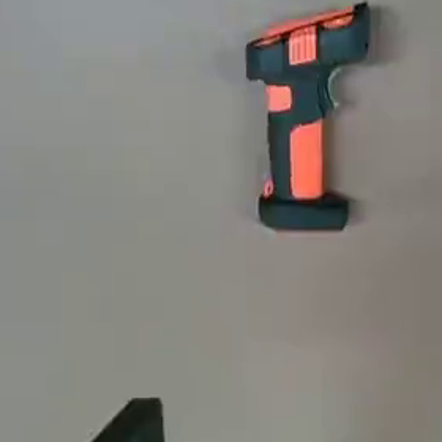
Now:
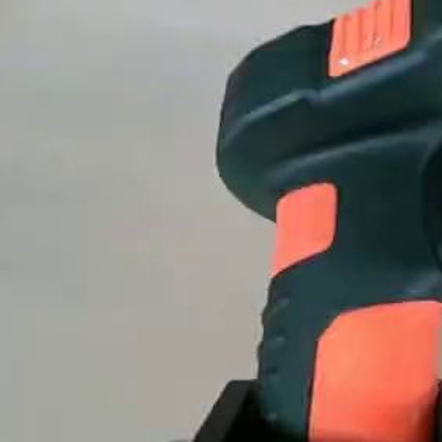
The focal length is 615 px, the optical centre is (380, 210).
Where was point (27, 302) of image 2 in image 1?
[70, 262]
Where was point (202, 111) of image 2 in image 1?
[192, 71]
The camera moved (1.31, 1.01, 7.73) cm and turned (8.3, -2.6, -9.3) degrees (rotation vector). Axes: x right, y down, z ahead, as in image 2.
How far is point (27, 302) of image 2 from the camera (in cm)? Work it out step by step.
Same point in image 1: (70, 262)
Lens distortion: small
Corrected for the turn = (70, 262) rotated by (-8.3, 2.6, 9.3) degrees = (88, 302)
Shift in x = 88 - 27 = 61 px
Pixels from centre = 88 - 380 = -292 px
Depth = (focal length · move right - pixels from centre · move ahead) / shift = (615 · 1.31 - (-292) · 7.73) / 61 = (805.65 - (-2257.16)) / 61 = 3062.81 / 61 = 50.2 cm
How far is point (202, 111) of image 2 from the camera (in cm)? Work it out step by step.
Same point in image 1: (192, 71)
Lens distortion: small
Corrected for the turn = (192, 71) rotated by (-8.3, 2.6, 9.3) degrees = (243, 138)
Shift in x = 243 - 202 = 41 px
Pixels from centre = 243 - 380 = -137 px
Depth = (focal length · move right - pixels from centre · move ahead) / shift = (615 · 1.31 - (-137) · 7.73) / 41 = (805.65 - (-1059.01)) / 41 = 1864.66 / 41 = 45.5 cm
